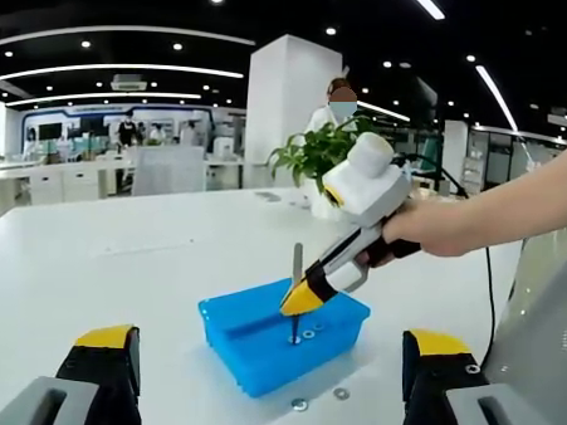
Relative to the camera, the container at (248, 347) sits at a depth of 28.5 cm.
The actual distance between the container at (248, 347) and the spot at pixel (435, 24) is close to 354.8 cm.
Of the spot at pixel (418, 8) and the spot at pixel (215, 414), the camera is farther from the spot at pixel (418, 8).
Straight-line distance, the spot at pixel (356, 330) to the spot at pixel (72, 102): 601.1 cm.
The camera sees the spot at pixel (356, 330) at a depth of 28.5 cm.
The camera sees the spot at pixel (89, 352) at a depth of 6.7 cm.
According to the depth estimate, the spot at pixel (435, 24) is 216.7 cm from the camera.
